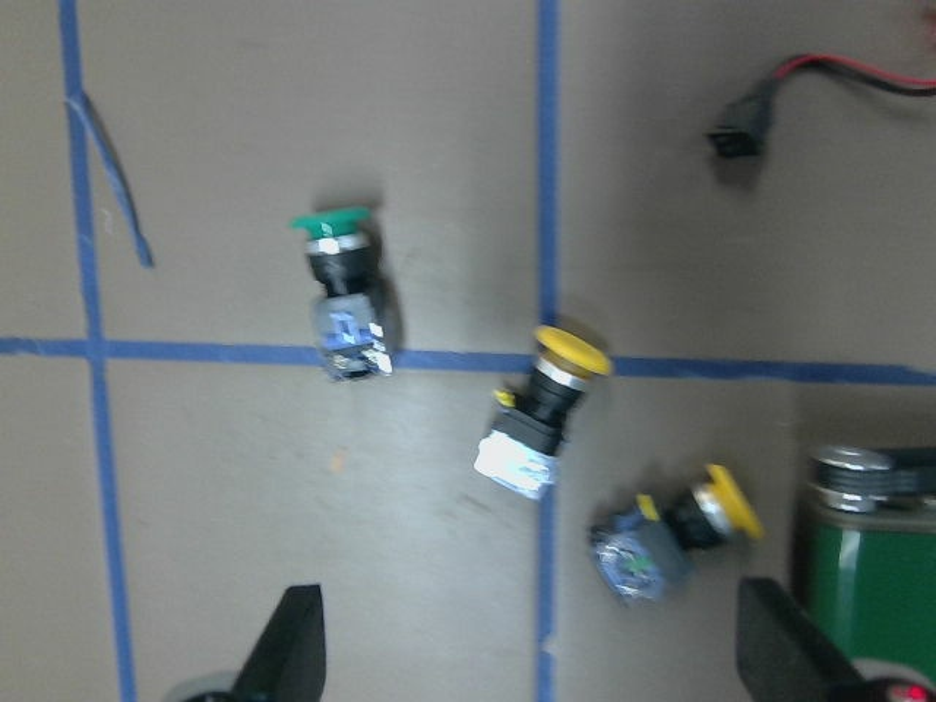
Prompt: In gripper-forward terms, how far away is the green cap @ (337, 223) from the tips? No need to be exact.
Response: 0.16 m.

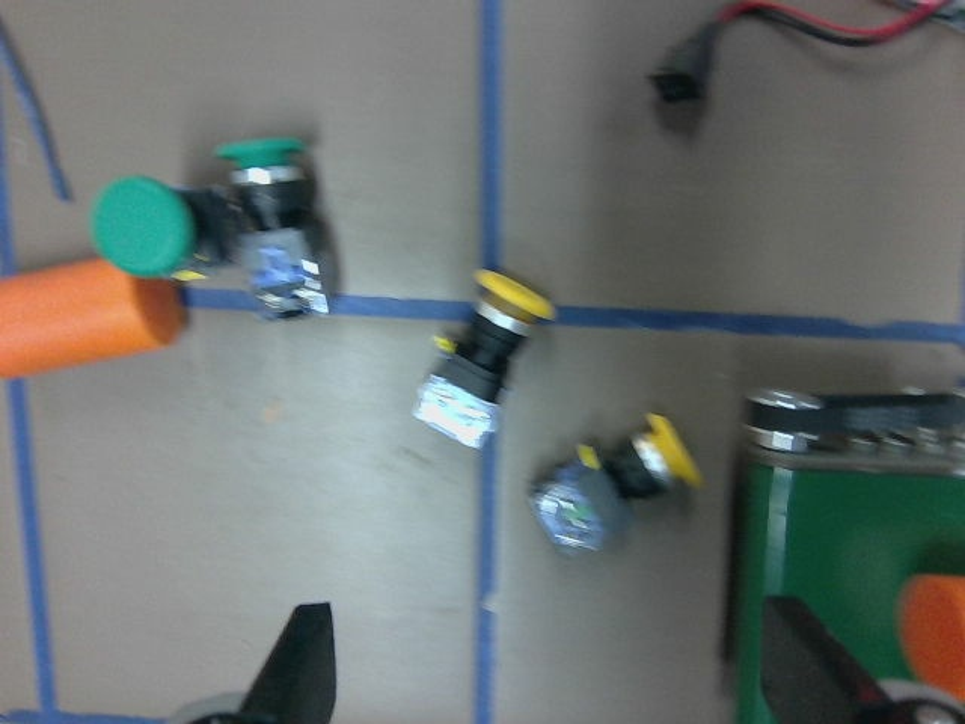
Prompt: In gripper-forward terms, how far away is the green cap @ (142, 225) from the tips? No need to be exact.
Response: 0.12 m.

